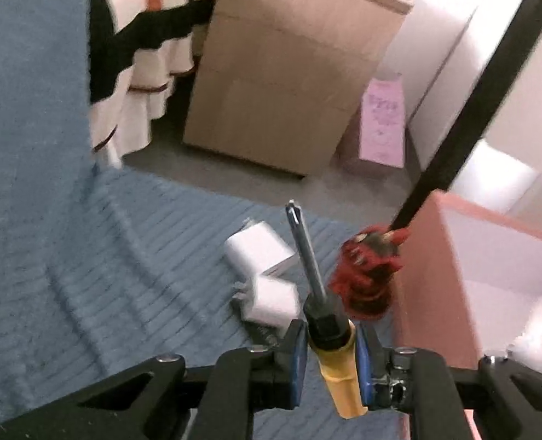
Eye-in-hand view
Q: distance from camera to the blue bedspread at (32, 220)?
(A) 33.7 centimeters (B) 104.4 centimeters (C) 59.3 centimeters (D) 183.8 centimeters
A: A
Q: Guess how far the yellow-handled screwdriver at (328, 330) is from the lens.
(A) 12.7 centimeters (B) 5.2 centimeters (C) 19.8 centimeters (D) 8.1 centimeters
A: A
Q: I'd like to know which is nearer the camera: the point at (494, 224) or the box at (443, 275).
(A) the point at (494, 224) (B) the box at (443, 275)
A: B
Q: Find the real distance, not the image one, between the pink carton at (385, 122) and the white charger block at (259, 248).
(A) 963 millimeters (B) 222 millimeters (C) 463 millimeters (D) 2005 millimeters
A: A
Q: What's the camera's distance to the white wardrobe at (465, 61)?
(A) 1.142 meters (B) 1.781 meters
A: A
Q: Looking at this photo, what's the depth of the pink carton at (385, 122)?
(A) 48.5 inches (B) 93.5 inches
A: A
